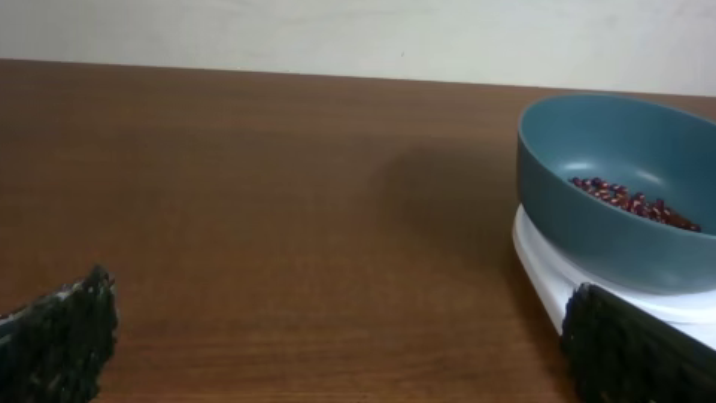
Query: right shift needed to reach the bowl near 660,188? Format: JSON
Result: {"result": true}
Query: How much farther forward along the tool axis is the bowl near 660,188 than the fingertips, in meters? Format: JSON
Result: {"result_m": 0.245}
